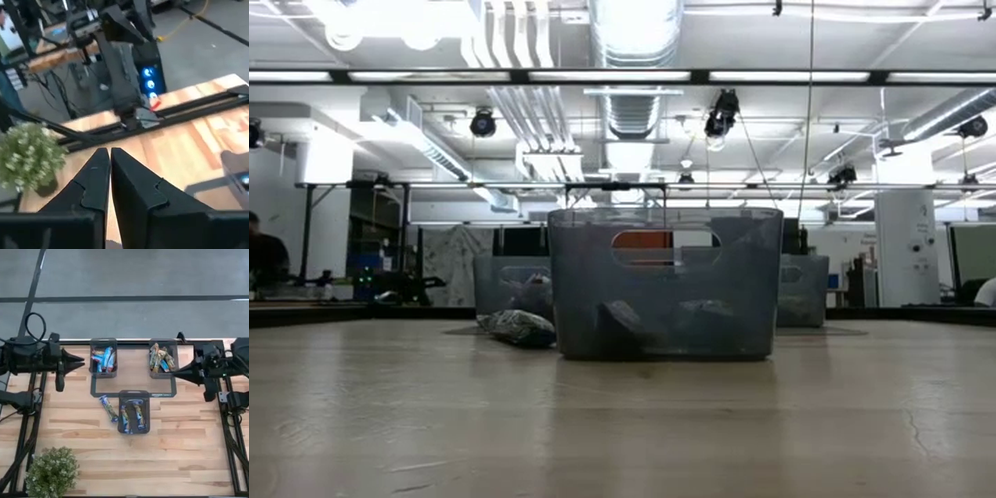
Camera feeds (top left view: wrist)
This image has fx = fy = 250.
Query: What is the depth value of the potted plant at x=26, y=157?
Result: Approximately 22.5 in.
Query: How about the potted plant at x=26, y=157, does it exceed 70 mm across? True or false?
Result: true
